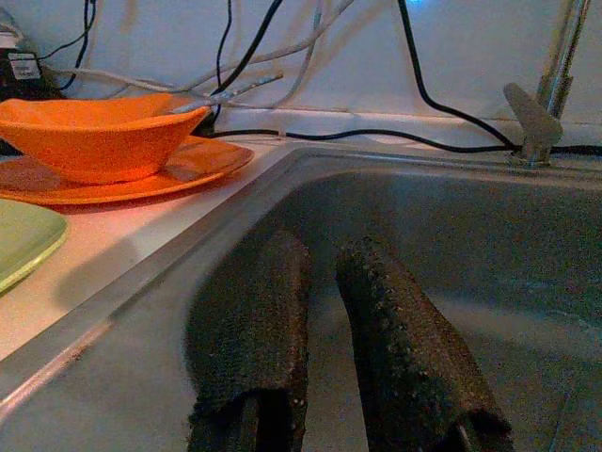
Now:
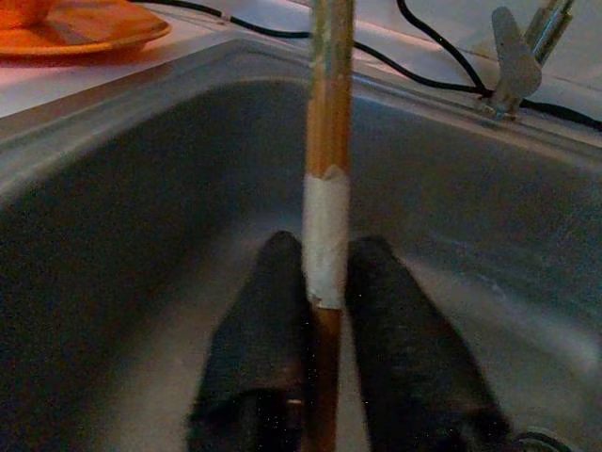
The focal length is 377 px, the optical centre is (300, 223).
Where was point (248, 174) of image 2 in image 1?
[327, 254]
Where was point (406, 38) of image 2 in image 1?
[432, 119]
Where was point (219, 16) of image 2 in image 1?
[277, 134]
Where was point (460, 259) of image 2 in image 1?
[535, 299]
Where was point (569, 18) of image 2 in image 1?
[570, 79]
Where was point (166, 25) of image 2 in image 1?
[250, 151]
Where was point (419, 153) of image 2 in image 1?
[471, 210]
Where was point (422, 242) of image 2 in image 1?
[493, 288]
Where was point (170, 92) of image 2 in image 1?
[267, 199]
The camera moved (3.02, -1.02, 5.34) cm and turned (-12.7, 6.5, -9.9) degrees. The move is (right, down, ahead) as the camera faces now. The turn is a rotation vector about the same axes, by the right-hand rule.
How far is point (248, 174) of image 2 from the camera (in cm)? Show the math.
Match in image 1: (327, 254)
Lens distortion: small
With the camera's turn undone = (327, 254) rotated by (12.7, -6.5, 9.9) degrees = (286, 171)
Disparity in x = 286 - 248 = 38 px
Pixels from centre = 286 - 300 = -14 px
Depth = (focal length * move right - pixels from centre * move ahead) / disparity = (377 * 3.02 - (-14) * 5.34) / 38 = (1138.54 - (-74.76)) / 38 = 1213.3 / 38 = 31.9 cm
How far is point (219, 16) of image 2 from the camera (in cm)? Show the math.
Match in image 1: (277, 134)
Lens distortion: small
With the camera's turn undone = (277, 134) rotated by (12.7, -6.5, 9.9) degrees = (255, 31)
Disparity in x = 255 - 219 = 36 px
Pixels from centre = 255 - 300 = -45 px
Depth = (focal length * move right - pixels from centre * move ahead) / disparity = (377 * 3.02 - (-45) * 5.34) / 36 = (1138.54 - (-240.3)) / 36 = 1378.84 / 36 = 38.3 cm
